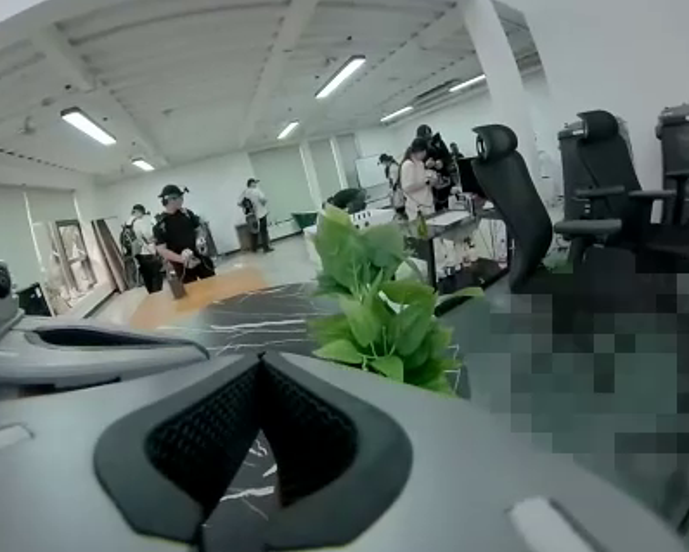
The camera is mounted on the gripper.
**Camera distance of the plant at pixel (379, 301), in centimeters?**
31.4 cm.

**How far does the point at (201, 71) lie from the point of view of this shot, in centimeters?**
195.9 cm.

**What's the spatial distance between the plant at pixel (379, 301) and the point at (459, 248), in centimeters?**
223.1 cm.

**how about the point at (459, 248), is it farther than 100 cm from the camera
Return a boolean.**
True

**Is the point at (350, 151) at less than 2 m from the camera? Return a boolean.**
False

